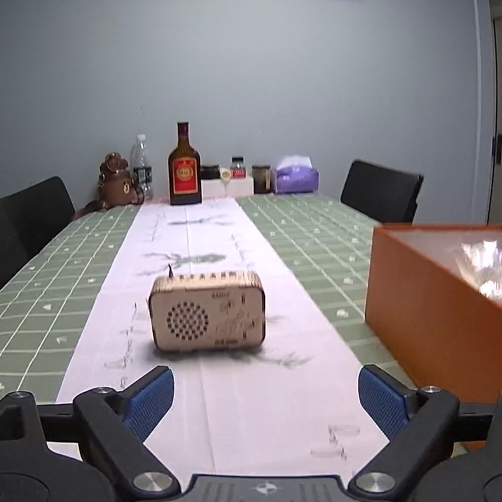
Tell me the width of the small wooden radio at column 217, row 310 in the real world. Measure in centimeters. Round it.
To grasp the small wooden radio at column 217, row 310, the gripper must open about 8 centimeters.

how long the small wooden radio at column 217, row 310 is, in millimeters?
Lengthwise, the small wooden radio at column 217, row 310 comes in at around 114 millimeters.

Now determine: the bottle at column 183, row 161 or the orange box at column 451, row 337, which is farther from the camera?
Between the bottle at column 183, row 161 and the orange box at column 451, row 337, the object deeper in the scene is the bottle.

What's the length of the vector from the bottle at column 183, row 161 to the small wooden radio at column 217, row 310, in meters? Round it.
The real-world distance between the bottle at column 183, row 161 and the small wooden radio at column 217, row 310 is approximately 0.81 meters.

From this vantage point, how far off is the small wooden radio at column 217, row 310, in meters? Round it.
Measured from the camera, the small wooden radio at column 217, row 310 is 0.37 meters away.

